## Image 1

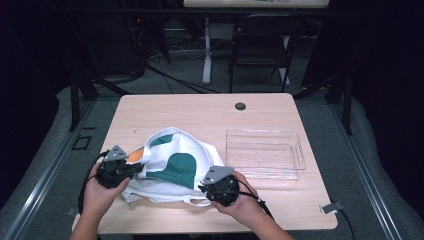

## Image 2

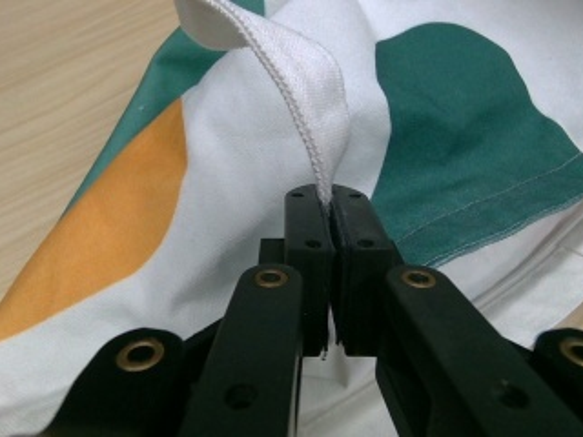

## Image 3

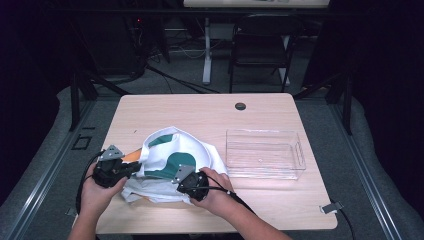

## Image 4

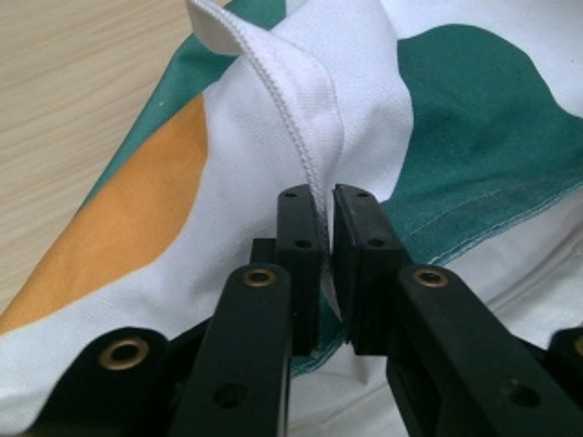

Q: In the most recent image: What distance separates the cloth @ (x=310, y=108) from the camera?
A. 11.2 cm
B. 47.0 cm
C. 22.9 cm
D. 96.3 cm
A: A
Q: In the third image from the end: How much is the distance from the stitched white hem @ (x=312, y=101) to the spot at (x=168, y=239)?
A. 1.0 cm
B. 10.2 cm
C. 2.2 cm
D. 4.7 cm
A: B
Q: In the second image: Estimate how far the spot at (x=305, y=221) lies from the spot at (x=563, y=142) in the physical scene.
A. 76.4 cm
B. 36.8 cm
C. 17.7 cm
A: C
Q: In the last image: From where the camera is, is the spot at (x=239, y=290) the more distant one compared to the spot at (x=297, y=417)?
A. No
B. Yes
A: A
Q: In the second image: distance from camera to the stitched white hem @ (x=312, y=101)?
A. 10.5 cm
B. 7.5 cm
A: A
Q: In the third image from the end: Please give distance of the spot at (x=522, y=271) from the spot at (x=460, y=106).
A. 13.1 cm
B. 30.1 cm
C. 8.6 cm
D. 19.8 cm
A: C
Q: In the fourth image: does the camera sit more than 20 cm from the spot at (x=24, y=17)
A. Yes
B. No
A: A
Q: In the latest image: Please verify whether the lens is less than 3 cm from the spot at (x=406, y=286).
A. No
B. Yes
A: A
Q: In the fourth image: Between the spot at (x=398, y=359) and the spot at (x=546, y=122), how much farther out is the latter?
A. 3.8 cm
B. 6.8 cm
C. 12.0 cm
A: C
